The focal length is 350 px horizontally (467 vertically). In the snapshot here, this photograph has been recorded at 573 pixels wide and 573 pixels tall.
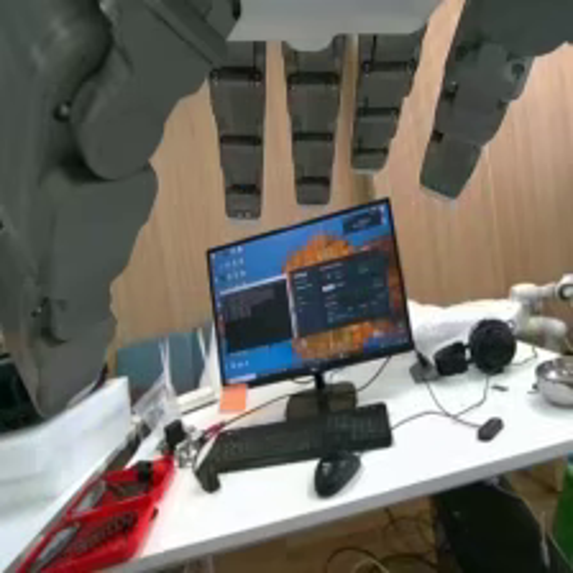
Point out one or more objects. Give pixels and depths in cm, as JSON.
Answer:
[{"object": "monitor", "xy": [310, 295], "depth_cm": 100.0}]

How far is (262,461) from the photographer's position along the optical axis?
2.573 ft

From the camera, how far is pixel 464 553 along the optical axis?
0.821 m

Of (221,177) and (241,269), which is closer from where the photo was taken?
(241,269)

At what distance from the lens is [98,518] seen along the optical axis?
0.710 metres

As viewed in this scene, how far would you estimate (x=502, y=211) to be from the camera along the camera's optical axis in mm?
2593

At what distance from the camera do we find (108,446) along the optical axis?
1096 millimetres

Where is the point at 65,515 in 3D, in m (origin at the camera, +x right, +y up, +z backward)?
(-0.478, -0.369, -0.738)

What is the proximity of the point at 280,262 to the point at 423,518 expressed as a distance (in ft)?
4.272

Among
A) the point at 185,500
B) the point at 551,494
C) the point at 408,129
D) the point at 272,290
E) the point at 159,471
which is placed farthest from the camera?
the point at 408,129

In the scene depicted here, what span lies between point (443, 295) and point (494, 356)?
5.599 ft

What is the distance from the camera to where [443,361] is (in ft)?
3.137

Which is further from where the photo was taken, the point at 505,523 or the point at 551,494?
the point at 551,494

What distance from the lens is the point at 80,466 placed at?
0.964 m

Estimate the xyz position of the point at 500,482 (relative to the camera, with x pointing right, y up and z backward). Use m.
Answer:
(0.608, -0.430, -1.006)

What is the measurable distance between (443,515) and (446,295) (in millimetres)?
1771

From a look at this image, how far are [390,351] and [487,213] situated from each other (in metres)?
2.010

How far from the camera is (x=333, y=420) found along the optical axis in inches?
33.90
